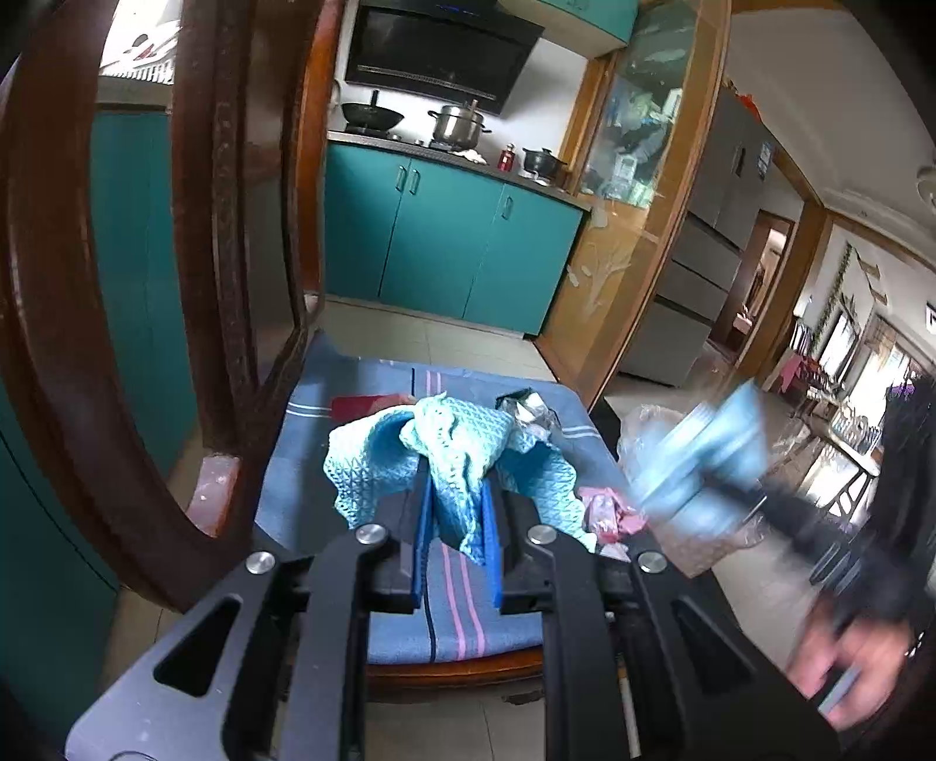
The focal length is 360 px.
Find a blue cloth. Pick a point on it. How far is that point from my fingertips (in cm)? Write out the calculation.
Where the fingertips would meet: at (452, 470), depth ≈ 13.1 cm
Blue cloth: at (375, 453), depth ≈ 11.1 cm
Ahead = object depth − fingertip depth = 11.1 − 13.1 = -2.0 cm
Right of the fingertips ≈ -2.5 cm
Down from the fingertips ≈ -1.0 cm
Distance = √(ahead² + right² + down²) = √((-2.0)² + (-2.5)² + (-1.0)²) = 3.4 cm
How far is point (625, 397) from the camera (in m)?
1.667
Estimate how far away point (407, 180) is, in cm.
135.0
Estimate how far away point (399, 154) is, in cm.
128.2
